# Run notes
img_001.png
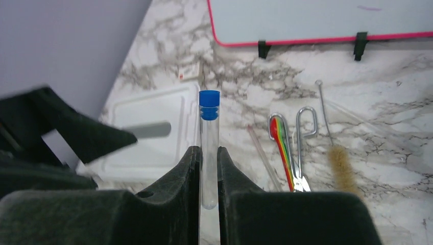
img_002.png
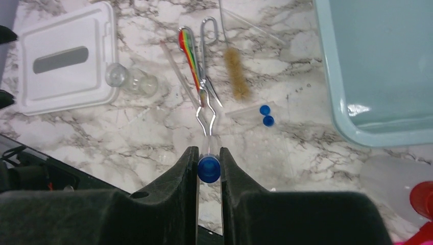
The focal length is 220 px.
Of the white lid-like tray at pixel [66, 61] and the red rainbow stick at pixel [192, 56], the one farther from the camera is the white lid-like tray.
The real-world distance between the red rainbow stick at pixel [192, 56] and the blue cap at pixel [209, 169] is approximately three hundred twelve millimetres.
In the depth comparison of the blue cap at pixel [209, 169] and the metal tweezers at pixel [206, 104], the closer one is the blue cap.
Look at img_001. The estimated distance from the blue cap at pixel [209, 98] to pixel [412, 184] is two hundred ninety-one millimetres.
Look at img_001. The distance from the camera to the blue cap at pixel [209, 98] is one hundred thirty-two millimetres.
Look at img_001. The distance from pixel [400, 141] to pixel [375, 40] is one hundred fifty-eight millimetres.
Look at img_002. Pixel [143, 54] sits four hundred thirty-three millimetres from the camera.
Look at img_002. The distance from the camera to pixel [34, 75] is five hundred fifteen millimetres.
